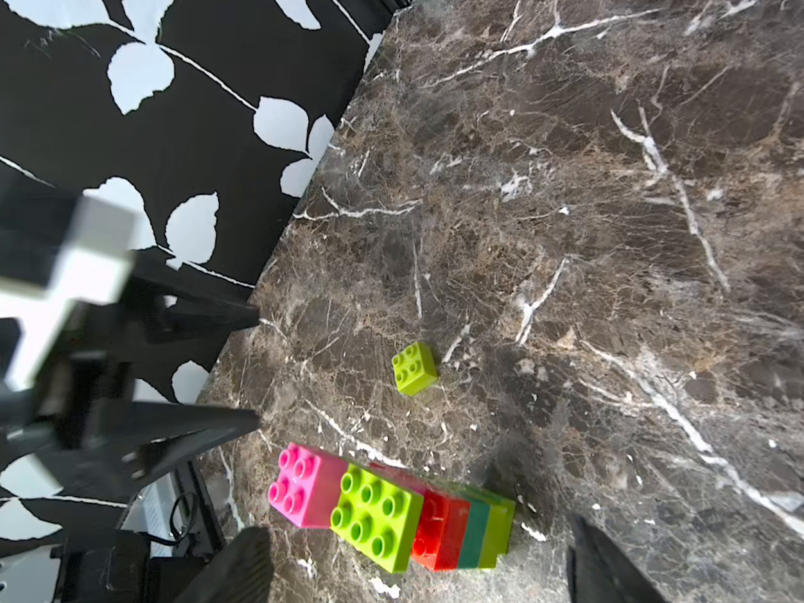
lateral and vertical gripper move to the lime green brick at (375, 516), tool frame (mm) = left: 20, down: 91
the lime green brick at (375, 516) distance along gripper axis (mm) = 77
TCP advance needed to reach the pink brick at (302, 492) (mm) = 90
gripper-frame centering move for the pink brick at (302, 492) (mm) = left: 58, down: 91
